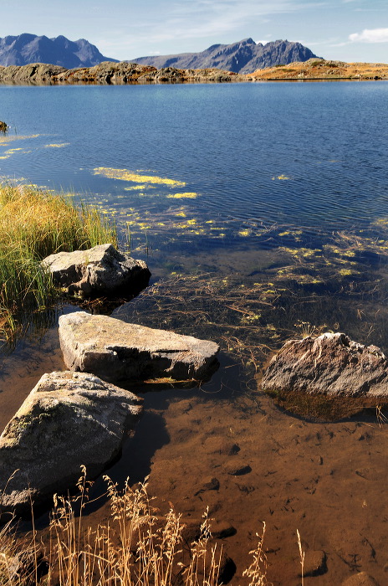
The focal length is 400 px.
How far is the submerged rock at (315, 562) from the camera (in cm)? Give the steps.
Edge pixels: (314, 550), (314, 576)
True span ≈ 29.3 cm
Span in the image = 576 - 550 = 26 px
Distance from the camera = focal length * true span / span in the image = 400 * 29.3 / 26 = 450.8 cm
